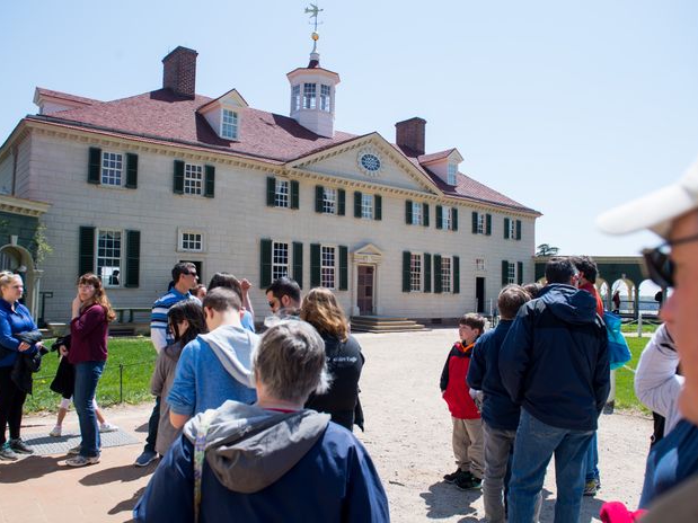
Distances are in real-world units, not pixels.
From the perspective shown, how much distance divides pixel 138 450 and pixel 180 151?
665 inches

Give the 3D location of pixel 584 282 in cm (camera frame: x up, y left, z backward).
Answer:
(-20, -225, -506)

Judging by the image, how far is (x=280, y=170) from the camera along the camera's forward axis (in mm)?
24145

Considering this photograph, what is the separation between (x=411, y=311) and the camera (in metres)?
29.1

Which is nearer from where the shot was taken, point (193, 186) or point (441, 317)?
point (193, 186)

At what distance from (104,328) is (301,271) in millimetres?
18461

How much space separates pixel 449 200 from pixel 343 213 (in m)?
7.58

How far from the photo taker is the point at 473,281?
32.3m

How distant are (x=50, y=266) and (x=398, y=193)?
1696 cm

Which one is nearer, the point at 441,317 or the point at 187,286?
the point at 187,286

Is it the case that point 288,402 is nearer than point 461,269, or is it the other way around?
point 288,402

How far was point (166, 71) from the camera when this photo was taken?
2613 cm

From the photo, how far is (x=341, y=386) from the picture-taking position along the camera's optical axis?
3.86 metres

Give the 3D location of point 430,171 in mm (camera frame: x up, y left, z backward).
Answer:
(5639, -5102, -33263)

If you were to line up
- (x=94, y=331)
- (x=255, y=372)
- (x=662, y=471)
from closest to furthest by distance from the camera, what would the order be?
1. (x=662, y=471)
2. (x=255, y=372)
3. (x=94, y=331)

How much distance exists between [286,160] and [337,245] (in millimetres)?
4820

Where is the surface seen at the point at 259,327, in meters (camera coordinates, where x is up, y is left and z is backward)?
(-2.87, 3.88, -23.00)

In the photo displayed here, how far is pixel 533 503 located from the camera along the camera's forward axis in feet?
12.5

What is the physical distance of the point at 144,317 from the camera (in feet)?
66.5

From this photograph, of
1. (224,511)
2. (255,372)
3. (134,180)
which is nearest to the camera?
(224,511)

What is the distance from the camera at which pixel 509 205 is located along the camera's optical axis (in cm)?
3400

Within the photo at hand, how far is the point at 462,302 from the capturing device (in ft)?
104

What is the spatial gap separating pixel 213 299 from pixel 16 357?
148 inches
